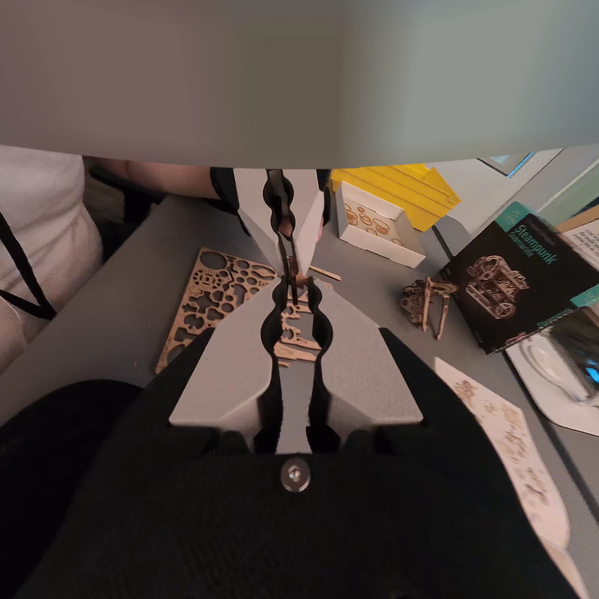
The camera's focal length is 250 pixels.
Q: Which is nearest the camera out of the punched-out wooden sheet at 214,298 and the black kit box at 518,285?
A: the punched-out wooden sheet
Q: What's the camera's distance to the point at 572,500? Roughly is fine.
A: 29 cm
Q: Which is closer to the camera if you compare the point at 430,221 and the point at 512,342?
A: the point at 512,342
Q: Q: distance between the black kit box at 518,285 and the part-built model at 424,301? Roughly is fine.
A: 16 cm
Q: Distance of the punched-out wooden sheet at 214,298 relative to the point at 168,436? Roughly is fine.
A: 22 cm
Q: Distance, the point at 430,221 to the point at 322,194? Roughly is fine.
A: 55 cm
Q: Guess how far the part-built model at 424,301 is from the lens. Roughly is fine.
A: 36 cm
